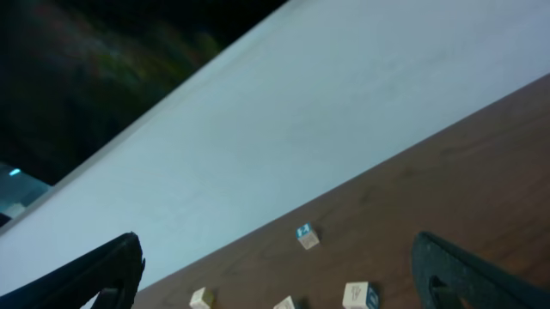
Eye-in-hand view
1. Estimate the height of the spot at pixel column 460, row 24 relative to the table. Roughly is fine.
163 millimetres
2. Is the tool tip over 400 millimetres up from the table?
no
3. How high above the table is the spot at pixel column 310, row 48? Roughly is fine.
283 millimetres
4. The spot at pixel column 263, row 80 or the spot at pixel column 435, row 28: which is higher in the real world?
the spot at pixel column 263, row 80
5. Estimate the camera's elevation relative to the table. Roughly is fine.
309 millimetres
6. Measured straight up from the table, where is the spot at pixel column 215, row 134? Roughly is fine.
247 millimetres
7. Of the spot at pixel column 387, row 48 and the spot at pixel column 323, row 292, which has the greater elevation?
the spot at pixel column 387, row 48
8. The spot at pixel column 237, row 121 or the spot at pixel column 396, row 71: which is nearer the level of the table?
the spot at pixel column 396, row 71
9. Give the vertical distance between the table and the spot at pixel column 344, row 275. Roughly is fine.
0 millimetres
